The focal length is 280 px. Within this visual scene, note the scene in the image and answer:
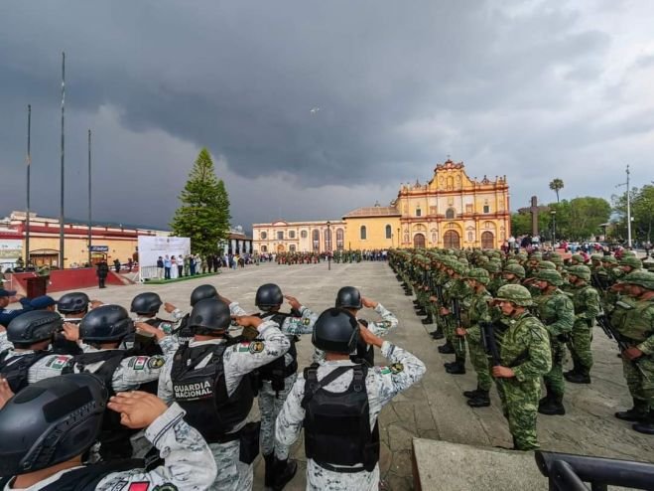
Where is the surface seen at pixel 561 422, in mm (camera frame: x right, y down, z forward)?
(2815, 2129, 3414)

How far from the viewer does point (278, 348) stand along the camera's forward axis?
1936 millimetres

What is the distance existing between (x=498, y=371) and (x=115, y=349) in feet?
10.9

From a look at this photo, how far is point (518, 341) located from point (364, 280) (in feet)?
47.1

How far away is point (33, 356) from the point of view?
2.21m

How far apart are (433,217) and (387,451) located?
49309mm

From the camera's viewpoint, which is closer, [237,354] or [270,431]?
[237,354]

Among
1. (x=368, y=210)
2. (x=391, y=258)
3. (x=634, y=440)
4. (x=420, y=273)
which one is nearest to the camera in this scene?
(x=634, y=440)

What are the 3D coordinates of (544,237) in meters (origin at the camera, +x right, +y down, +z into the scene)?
(50.16, -1.95, 65.56)

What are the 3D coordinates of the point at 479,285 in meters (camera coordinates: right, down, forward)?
(2.30, 0.60, 4.27)

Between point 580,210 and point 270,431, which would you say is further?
point 580,210

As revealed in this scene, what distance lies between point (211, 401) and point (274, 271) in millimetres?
23243

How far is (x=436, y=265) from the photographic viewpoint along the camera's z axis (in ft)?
24.7

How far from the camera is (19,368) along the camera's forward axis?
2107 mm

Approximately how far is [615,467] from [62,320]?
3766mm

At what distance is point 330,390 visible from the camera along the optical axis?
1.69m

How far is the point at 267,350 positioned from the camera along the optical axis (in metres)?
1.88

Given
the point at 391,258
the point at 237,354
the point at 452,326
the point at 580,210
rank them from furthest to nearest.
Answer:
the point at 580,210, the point at 391,258, the point at 452,326, the point at 237,354

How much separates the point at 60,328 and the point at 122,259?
123 feet

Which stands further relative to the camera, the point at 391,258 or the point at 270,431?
the point at 391,258

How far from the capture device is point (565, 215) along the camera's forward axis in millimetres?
63062

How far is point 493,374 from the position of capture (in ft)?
9.17

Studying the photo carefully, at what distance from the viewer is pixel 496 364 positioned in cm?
311
